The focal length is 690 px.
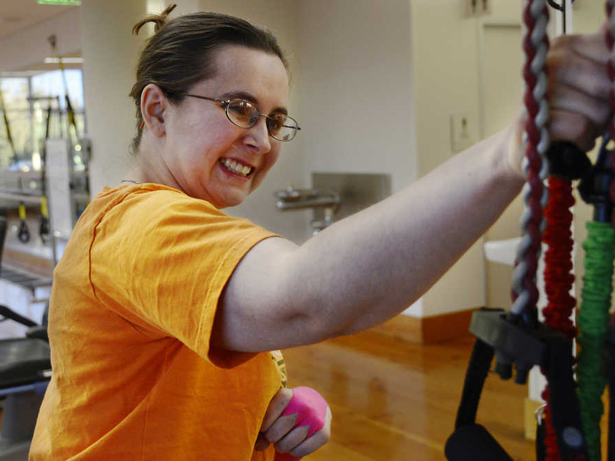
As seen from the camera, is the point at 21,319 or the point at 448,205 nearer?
the point at 448,205

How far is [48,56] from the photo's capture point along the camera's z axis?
23.6 feet

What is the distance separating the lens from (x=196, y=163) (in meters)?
0.92

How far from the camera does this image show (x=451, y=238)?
1.53ft

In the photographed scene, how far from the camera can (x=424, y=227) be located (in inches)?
18.5

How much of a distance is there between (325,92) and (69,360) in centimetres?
431

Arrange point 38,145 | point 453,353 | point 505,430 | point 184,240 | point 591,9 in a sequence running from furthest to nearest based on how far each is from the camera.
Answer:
point 38,145
point 453,353
point 505,430
point 591,9
point 184,240

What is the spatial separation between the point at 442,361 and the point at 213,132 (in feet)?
10.8

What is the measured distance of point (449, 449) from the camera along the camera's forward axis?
1.91 feet

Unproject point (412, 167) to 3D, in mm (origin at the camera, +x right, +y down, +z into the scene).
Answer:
(649, -388, 4285)

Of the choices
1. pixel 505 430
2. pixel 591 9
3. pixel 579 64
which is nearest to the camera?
pixel 579 64

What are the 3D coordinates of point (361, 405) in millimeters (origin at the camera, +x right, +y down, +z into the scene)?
(263, 844, 3347)

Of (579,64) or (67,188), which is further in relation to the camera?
(67,188)

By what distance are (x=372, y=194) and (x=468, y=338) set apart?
112 centimetres

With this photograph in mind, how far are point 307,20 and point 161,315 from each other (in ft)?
15.4

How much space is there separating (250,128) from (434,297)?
3.59 m

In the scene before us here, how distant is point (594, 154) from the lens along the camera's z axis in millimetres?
3059

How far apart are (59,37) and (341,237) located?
696 centimetres

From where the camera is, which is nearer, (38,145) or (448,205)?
(448,205)

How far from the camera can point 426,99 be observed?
14.0 ft

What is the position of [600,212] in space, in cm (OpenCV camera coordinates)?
(18, -1, 41)

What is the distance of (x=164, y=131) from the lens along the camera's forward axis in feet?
3.12

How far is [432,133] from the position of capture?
4.30 m
